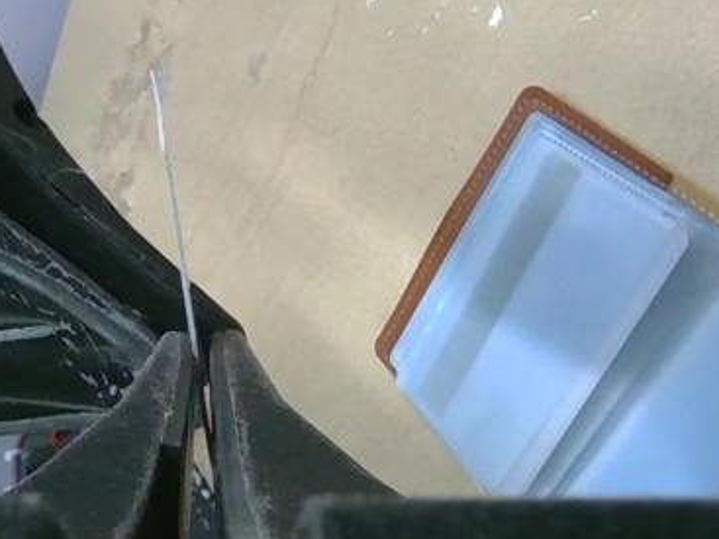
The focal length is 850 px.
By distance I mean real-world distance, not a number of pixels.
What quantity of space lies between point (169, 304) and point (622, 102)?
0.459 ft

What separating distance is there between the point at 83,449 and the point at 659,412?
15.8cm

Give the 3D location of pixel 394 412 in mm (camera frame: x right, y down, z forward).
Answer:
(10, 49, 298)

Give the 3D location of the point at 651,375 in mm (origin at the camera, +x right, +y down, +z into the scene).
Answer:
(67, 25, 215)

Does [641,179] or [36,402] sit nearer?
[36,402]

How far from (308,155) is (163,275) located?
0.609 feet

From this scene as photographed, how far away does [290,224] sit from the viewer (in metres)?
0.365

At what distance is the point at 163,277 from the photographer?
7.21 inches

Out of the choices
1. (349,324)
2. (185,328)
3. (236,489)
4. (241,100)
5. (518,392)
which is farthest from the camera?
(241,100)

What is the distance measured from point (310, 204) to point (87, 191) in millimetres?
172

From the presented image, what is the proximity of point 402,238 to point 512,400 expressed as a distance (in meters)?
0.083

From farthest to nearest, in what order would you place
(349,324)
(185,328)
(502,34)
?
(349,324) > (502,34) > (185,328)

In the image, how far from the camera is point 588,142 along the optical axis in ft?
0.800

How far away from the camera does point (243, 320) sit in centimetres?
38.3

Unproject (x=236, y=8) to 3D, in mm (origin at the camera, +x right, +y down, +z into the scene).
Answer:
(-64, -134, 433)

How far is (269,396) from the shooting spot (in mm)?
109

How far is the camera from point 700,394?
0.203 metres

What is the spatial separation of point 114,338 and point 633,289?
12.8 centimetres

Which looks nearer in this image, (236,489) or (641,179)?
(236,489)

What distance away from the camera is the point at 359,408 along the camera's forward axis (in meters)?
0.314

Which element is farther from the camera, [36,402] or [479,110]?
[479,110]

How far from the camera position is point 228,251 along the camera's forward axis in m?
0.405

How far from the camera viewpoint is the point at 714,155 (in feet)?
0.734
